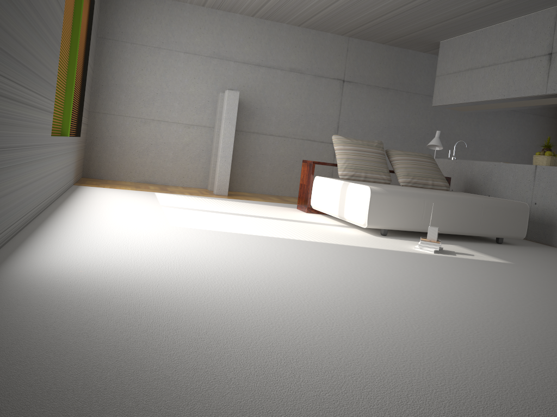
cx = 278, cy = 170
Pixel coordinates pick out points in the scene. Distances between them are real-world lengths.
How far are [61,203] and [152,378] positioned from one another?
3.76m

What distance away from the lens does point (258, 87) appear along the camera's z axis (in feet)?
28.5

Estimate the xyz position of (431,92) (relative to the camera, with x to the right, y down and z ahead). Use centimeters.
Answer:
(311, -158, 979)

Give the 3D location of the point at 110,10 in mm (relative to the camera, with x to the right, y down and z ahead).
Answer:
(-2748, -2625, 7873)

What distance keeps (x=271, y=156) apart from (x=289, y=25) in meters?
2.42

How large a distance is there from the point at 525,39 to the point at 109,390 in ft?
23.6

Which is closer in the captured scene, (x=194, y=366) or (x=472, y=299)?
(x=194, y=366)

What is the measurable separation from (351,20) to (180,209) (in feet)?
15.2

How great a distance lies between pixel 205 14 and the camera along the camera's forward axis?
8.34 m

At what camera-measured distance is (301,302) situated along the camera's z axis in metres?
2.45

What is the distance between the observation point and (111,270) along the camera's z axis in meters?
2.62

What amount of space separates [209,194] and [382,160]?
2762 mm

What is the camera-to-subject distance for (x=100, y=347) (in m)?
1.65

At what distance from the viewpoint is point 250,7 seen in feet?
26.3

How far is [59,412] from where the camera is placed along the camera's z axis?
124 centimetres

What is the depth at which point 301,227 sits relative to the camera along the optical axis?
5.13 meters

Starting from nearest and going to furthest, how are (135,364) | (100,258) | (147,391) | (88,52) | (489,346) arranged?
(147,391) < (135,364) < (489,346) < (100,258) < (88,52)

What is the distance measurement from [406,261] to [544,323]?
137 centimetres

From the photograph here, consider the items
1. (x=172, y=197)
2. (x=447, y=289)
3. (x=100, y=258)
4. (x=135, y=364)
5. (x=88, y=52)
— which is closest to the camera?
(x=135, y=364)

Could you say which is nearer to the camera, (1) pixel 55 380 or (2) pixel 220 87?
(1) pixel 55 380

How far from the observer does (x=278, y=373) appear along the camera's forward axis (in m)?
1.61

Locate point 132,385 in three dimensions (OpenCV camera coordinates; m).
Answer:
(-0.43, 0.64, 1.42)

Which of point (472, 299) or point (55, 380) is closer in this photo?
point (55, 380)
